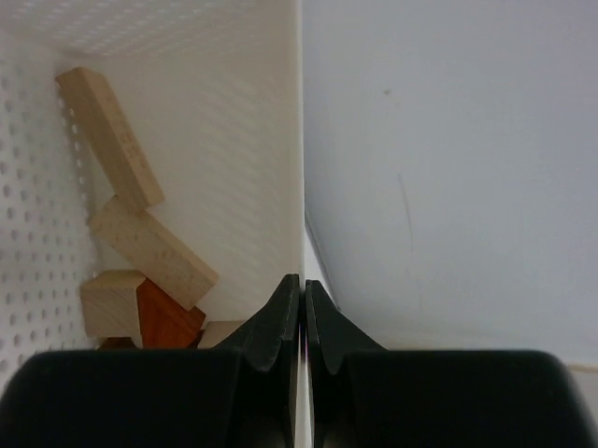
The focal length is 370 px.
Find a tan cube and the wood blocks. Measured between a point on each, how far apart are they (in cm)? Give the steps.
Tan cube: pixel (110, 301), depth ~ 21.8 cm
Wood blocks: pixel (150, 246), depth ~ 22.5 cm
Offset across the image ~ 3.9 cm
Depth offset = 22.5 - 21.8 = 0.7 cm
Distance = sqrt(offset across the image**2 + depth offset**2) = sqrt(3.9**2 + 0.7**2) = 4.0 cm
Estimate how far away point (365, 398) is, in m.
0.031
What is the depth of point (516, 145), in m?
0.456
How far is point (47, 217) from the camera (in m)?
0.192
